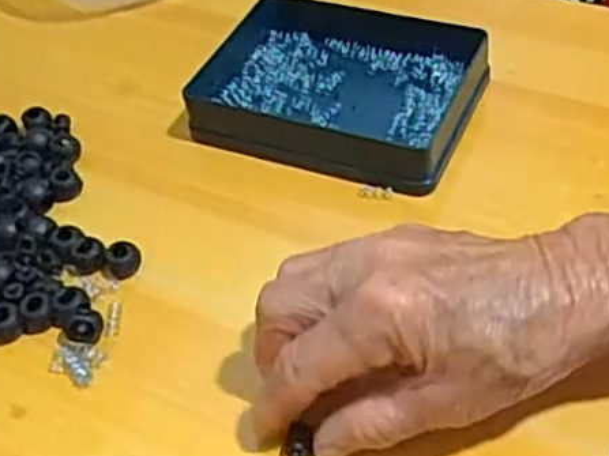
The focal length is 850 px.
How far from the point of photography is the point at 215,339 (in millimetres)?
391

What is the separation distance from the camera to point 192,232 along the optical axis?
0.439 meters

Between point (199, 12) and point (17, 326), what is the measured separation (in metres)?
0.256

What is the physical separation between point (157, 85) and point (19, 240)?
5.54 inches

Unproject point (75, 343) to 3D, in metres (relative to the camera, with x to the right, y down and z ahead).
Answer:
(-0.104, 0.052, 0.396)

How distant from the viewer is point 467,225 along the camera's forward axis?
1.380 ft

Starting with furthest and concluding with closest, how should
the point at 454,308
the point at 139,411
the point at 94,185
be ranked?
the point at 94,185
the point at 139,411
the point at 454,308

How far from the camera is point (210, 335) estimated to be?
39.4 cm

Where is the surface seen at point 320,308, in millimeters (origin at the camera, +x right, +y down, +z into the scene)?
(6, 30, 322)

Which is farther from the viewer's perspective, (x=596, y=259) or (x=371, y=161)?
(x=371, y=161)

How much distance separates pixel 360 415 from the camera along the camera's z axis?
32.2 cm

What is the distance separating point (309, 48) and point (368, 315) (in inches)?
10.59

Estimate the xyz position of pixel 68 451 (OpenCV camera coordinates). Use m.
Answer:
(-0.097, 0.092, 0.362)

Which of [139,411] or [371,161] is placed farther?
[371,161]

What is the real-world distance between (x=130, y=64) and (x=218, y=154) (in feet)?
0.370

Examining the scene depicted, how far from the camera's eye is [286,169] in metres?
0.460

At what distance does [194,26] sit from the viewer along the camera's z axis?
555mm

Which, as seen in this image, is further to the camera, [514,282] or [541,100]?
[541,100]

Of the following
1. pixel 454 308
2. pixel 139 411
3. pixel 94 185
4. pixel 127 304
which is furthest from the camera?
pixel 94 185

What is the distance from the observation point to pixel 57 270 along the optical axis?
1.386ft

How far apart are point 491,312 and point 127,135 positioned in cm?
27.5

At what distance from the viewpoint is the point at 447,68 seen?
487 mm

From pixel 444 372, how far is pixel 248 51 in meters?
0.286
